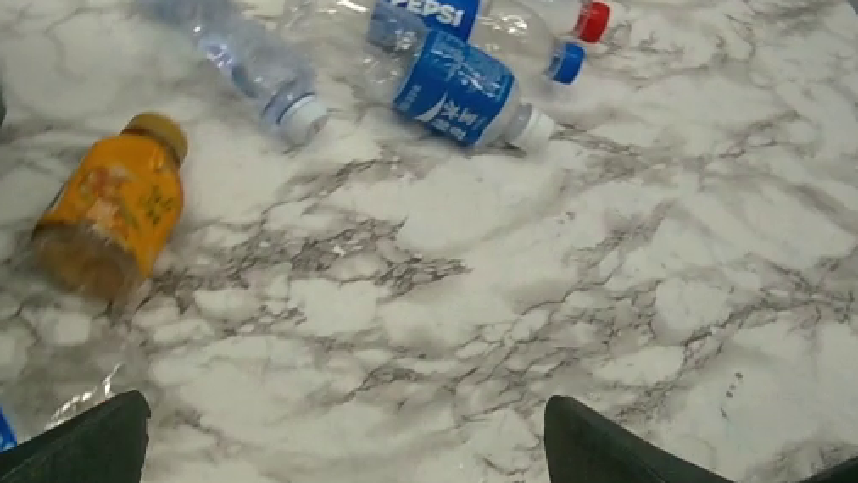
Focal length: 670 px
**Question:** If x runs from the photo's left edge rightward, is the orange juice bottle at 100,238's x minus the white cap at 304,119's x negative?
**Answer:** yes

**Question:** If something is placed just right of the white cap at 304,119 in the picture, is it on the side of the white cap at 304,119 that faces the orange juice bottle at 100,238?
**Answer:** no

